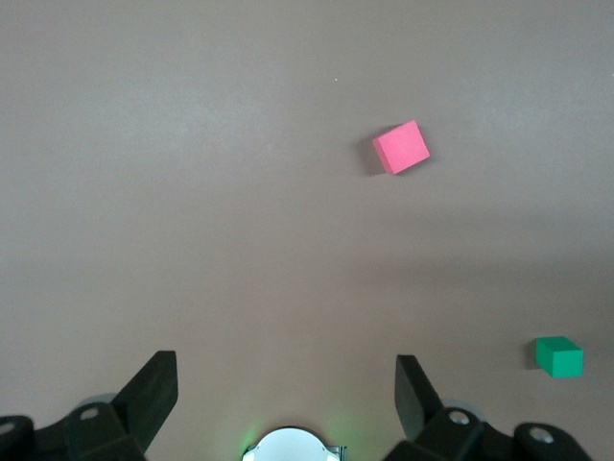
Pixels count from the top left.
point (111, 129) camera distance:
24.1 inches
point (28, 338) camera distance:
27.2 inches
point (484, 111) camera distance:
23.4 inches
point (580, 248) camera distance:
25.0 inches
point (284, 388) camera distance:
27.5 inches
point (229, 47) camera distance:
22.9 inches
